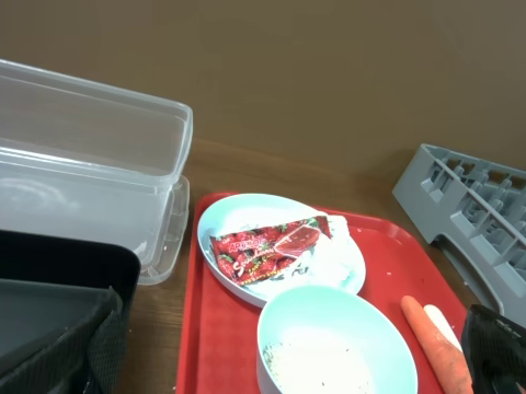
Operator: Based on this wrist cam shot, is the pale round plate at x=242, y=212 left of where the TCP is now?
a) Yes b) No
Robot: a
Operator: Please report the left/right offset of the bowl at x=316, y=315 from the gripper.
a) left: 2.0 cm b) right: 2.0 cm
Robot: b
Operator: By how much should the gripper move forward to bring its tips level with the pale round plate at x=242, y=212?
a) 29.7 cm b) 53.7 cm
Robot: a
